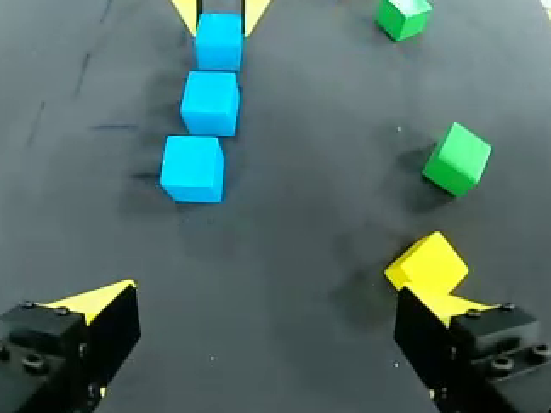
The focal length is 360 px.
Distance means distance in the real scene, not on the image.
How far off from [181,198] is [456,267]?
0.161 meters

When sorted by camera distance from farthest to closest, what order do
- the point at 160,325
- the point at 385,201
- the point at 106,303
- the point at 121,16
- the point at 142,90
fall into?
the point at 121,16 → the point at 142,90 → the point at 385,201 → the point at 160,325 → the point at 106,303

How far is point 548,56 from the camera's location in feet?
0.831

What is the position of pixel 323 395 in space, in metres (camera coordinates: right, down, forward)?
(0.028, 0.109, 0.184)

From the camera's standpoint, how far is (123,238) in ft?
0.687

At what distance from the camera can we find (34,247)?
0.206 metres

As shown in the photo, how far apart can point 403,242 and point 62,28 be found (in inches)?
13.42

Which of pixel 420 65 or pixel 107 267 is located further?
pixel 420 65

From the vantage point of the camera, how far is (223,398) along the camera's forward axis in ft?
0.601

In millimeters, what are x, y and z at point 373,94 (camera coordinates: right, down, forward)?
(70, -78, 238)

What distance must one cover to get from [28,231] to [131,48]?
16.5 centimetres

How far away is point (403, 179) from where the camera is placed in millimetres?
220

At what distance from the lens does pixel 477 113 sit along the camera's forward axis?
9.23 inches

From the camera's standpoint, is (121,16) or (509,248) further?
(121,16)

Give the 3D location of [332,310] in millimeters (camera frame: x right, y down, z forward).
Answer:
(32, 60, 198)

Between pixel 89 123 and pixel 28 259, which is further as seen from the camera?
pixel 89 123

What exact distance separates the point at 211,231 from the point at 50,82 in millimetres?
193

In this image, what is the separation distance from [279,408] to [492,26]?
0.355m

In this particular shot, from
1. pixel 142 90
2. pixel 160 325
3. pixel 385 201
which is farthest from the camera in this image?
pixel 142 90

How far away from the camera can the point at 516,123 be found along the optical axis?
0.762 feet

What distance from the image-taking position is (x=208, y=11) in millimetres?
262

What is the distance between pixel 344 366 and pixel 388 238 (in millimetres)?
80

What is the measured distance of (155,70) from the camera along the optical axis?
0.805 ft
